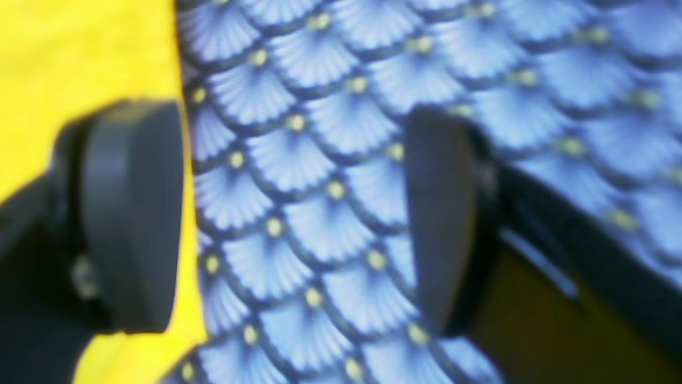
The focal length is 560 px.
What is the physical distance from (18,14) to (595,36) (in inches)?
8.52

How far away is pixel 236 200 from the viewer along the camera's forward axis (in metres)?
0.205

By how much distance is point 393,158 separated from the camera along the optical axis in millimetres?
207

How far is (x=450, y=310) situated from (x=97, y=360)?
0.158 meters

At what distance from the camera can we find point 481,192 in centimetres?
8.7

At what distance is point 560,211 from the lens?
83 mm

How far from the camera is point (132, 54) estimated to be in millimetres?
207

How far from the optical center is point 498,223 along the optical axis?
0.283 feet

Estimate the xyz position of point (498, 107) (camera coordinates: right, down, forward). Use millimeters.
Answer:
(56, -31, 209)

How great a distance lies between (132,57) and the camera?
8.14 inches

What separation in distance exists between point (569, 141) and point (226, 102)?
0.125 metres

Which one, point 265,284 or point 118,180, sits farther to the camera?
point 265,284

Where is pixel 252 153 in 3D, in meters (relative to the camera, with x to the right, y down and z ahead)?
(-0.033, -0.014, 0.206)

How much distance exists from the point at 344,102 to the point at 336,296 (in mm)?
71

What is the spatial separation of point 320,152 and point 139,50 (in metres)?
0.079

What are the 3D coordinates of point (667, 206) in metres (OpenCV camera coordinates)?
(0.114, 0.005, 0.208)

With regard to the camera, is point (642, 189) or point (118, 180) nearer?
point (118, 180)

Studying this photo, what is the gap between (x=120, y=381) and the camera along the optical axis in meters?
0.202

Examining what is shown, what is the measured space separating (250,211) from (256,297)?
0.103 ft

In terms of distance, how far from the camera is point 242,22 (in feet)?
0.685

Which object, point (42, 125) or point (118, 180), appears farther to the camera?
point (42, 125)
